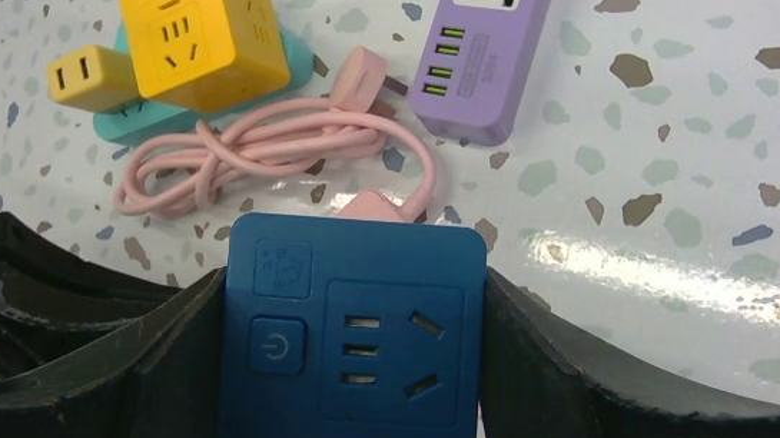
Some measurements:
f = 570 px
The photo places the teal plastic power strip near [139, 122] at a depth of 35.7 cm.
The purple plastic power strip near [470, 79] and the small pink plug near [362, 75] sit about 5.8 cm from each other.
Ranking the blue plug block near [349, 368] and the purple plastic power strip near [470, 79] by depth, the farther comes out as the purple plastic power strip.
